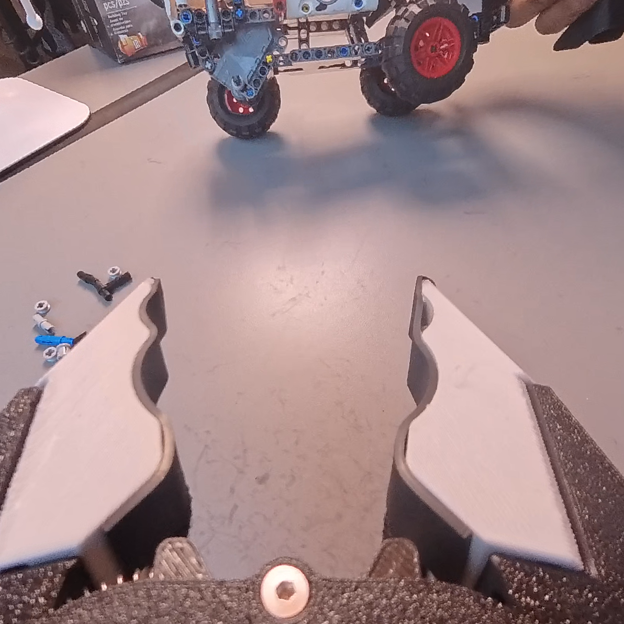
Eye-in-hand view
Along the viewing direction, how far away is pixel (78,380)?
I'd estimate 0.088 m.
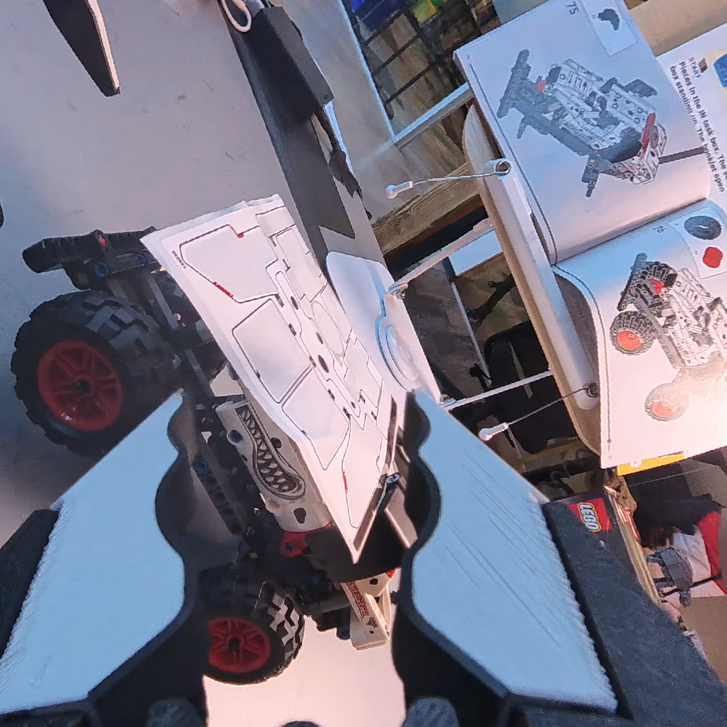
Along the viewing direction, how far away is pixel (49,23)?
I'd estimate 0.297 m.
